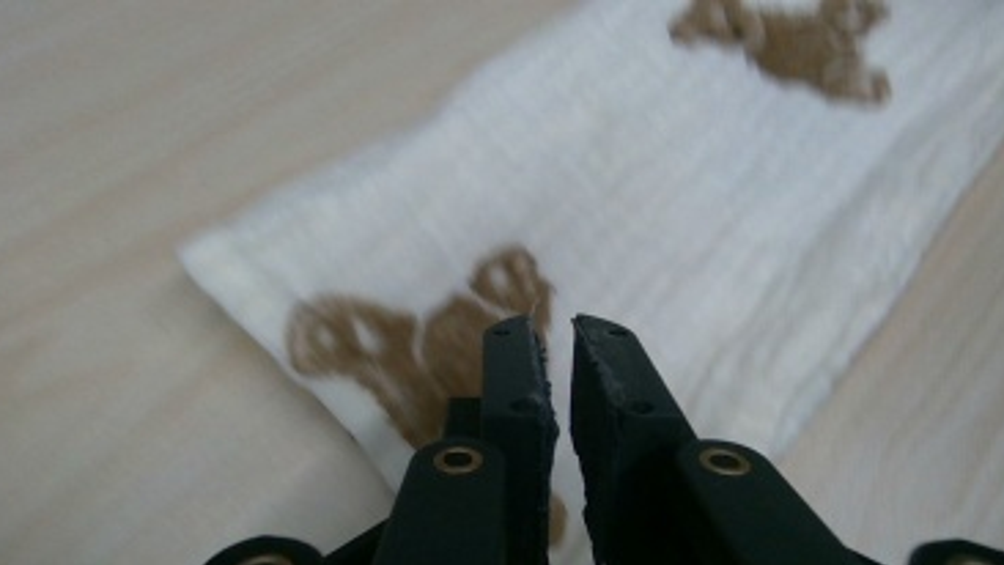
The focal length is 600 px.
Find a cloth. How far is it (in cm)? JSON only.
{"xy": [648, 185], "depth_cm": 18.1}
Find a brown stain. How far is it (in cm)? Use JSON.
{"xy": [802, 47], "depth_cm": 21.3}
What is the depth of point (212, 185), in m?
0.17
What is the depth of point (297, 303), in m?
0.16
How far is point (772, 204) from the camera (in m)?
0.18
